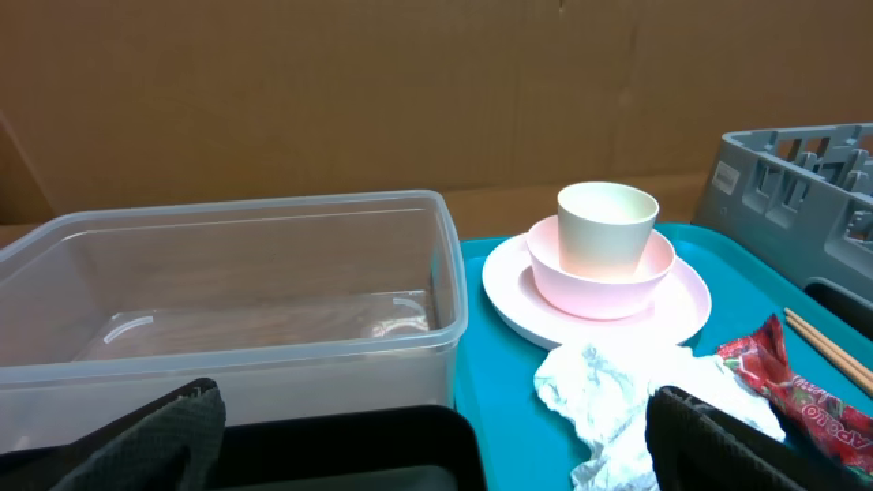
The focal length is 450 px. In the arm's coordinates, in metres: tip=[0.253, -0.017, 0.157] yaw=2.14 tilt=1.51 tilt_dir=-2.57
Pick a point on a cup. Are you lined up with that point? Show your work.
Cup: at (607, 225)
Going straight down, the gripper lands: below the image
Offset right in the image ≈ 0.123 m
Offset up in the image ≈ 0.223 m
Image right, in the arm's axes = (cos(yaw), sin(yaw)) = (cos(2.14), sin(2.14)) = (-0.539, 0.842)
Image up, in the arm's axes = (-sin(yaw), cos(yaw)) = (-0.842, -0.539)
Move = offset right × image right + offset up × image up = 0.123 × (-0.539, 0.842) + 0.223 × (-0.842, -0.539) = (-0.254, -0.017) m
Target = tip + move = (0.253, -0.017) + (-0.254, -0.017) = (-0.001, -0.034) m
Distance to move = √((-0.254)² + (-0.017)²) = 0.255 m
Lined up (within 0.02 m)? 0.255 ≥ 0.02, so no
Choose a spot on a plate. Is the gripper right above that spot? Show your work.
Plate: at (517, 303)
Going straight down, the gripper lands: below the image
Offset right in the image ≈ 0.063 m
Offset up in the image ≈ 0.228 m
Image right, in the arm's axes = (cos(yaw), sin(yaw)) = (cos(2.14), sin(2.14)) = (-0.539, 0.842)
Image up, in the arm's axes = (-sin(yaw), cos(yaw)) = (-0.842, -0.539)
Move = offset right × image right + offset up × image up = 0.063 × (-0.539, 0.842) + 0.228 × (-0.842, -0.539) = (-0.226, -0.070) m
Target = tip + move = (0.253, -0.017) + (-0.226, -0.070) = (0.027, -0.087) m
Distance to move = √((-0.226)² + (-0.070)²) = 0.237 m
Lined up (within 0.02 m)? 0.237 ≥ 0.02, so no
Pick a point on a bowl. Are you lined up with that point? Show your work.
Bowl: at (600, 278)
Going straight down, the gripper lands: below the image
Offset right in the image ≈ 0.126 m
Offset up in the image ≈ 0.222 m
Image right, in the arm's axes = (cos(yaw), sin(yaw)) = (cos(2.14), sin(2.14)) = (-0.539, 0.842)
Image up, in the arm's axes = (-sin(yaw), cos(yaw)) = (-0.842, -0.539)
Move = offset right × image right + offset up × image up = 0.126 × (-0.539, 0.842) + 0.222 × (-0.842, -0.539) = (-0.255, -0.014) m
Target = tip + move = (0.253, -0.017) + (-0.255, -0.014) = (-0.002, -0.031) m
Distance to move = √((-0.255)² + (-0.014)²) = 0.255 m
Lined up (within 0.02 m)? 0.255 ≥ 0.02, so no
